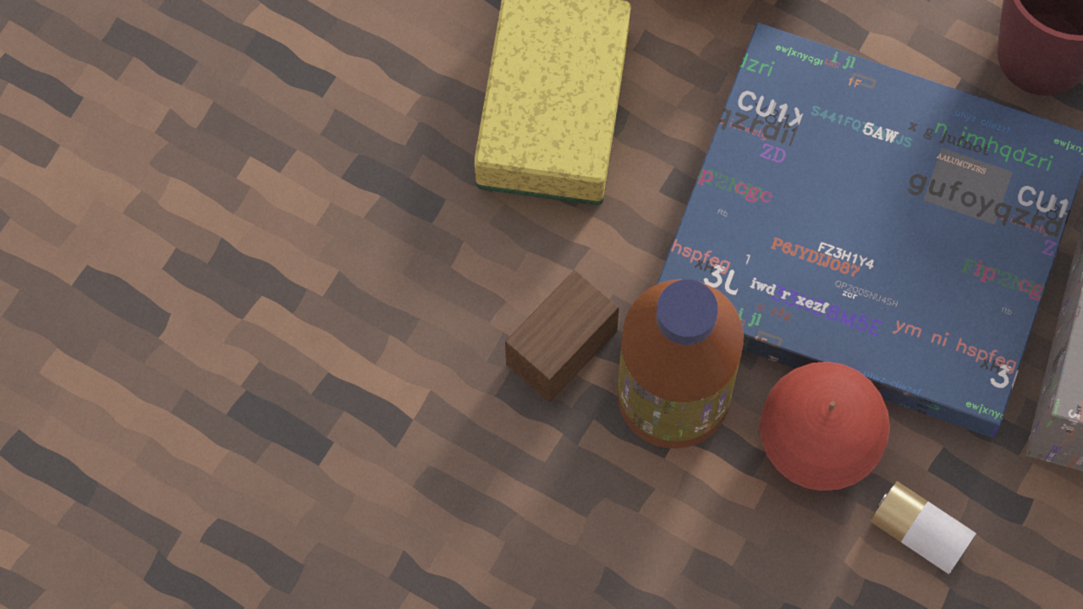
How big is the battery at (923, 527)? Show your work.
Real size ≈ 5.0 cm
Edges: (882, 500), (963, 554)
Size in the image = √((963 − 882)² + (554 − 500)²) = 97 px
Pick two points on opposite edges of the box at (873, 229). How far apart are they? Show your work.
Real size ≈ 19.8 cm
Edges: (700, 171), (1045, 287)
Size in the image = √((1045 − 700)² + (287 − 171)²) = 364 px
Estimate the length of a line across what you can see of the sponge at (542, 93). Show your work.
Real size ≈ 7.3 cm
Edges: (487, 85), (617, 104)
Size in the image = √((617 − 487)² + (104 − 85)²) = 131 px
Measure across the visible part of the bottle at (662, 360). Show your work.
Real size ≈ 5.9 cm
Edges: (621, 351), (735, 376)
Size in the image = √((735 − 621)² + (376 − 351)²) = 117 px
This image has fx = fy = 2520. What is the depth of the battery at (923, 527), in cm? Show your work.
Distance from the camera = focal length × real size ÷ size in the image = 2520 × 5.0 ÷ 97 = 129.9 cm
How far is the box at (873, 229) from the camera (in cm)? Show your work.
Distance from the camera = focal length × real size ÷ size in the image = 2520 × 19.8 ÷ 364 = 137.1 cm
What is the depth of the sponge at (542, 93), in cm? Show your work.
Distance from the camera = focal length × real size ÷ size in the image = 2520 × 7.3 ÷ 131 = 140.4 cm
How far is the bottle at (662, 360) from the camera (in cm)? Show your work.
Distance from the camera = focal length × real size ÷ size in the image = 2520 × 5.9 ÷ 117 = 127.1 cm
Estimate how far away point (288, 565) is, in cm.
134.4
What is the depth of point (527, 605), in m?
1.336
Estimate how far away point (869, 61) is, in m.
1.412
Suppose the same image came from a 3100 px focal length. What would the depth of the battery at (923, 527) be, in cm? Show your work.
Distance from the camera = focal length × real size ÷ size in the image = 3100 × 5.0 ÷ 97 = 159.8 cm
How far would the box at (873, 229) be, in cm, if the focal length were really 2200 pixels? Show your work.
Distance from the camera = focal length × real size ÷ size in the image = 2200 × 19.8 ÷ 364 = 119.7 cm
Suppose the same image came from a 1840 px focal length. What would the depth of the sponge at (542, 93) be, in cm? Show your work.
Distance from the camera = focal length × real size ÷ size in the image = 1840 × 7.3 ÷ 131 = 102.5 cm
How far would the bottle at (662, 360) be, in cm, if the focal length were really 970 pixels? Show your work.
Distance from the camera = focal length × real size ÷ size in the image = 970 × 5.9 ÷ 117 = 48.9 cm
